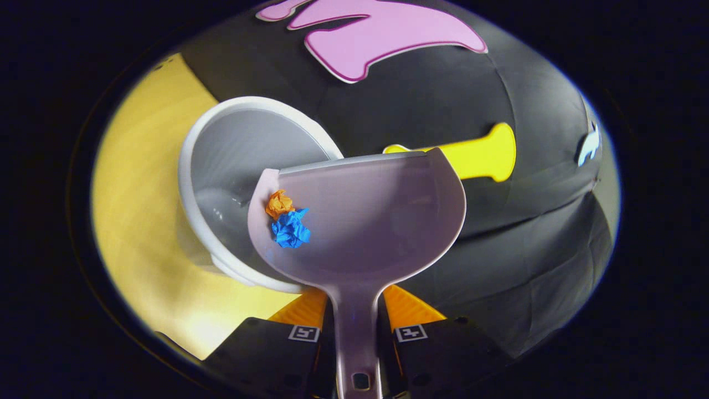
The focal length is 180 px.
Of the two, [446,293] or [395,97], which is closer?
[395,97]

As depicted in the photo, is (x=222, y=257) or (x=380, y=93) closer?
(x=222, y=257)

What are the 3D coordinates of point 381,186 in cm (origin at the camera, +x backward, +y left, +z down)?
(-17.9, -2.6, -2.0)

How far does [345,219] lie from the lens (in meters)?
0.176

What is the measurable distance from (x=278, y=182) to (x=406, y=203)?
14.9 cm

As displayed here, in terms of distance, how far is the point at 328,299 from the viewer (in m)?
0.105

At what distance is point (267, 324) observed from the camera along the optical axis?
0.061 metres

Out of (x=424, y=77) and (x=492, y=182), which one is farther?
(x=492, y=182)

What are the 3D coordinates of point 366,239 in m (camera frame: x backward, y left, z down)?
(-0.165, -0.011, 0.038)

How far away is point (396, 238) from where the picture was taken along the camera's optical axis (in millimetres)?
160

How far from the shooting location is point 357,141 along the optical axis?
0.331 meters

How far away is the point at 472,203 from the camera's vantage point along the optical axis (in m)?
0.361

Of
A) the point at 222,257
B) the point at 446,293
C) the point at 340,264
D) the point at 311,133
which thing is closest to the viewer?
the point at 222,257

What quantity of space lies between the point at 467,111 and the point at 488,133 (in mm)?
64

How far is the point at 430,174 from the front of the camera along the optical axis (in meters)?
0.173

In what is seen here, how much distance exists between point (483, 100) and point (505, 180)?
20.3 cm

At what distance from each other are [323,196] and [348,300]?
121 mm

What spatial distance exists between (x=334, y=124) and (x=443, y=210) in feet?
0.868

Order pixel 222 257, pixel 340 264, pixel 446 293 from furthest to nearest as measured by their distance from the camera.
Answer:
pixel 446 293, pixel 340 264, pixel 222 257

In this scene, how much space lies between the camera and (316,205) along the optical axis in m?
0.185

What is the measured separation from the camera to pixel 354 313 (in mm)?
91

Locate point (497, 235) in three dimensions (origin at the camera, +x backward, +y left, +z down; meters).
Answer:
(-0.432, -0.459, 0.115)

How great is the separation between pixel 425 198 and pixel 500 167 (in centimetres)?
24.3
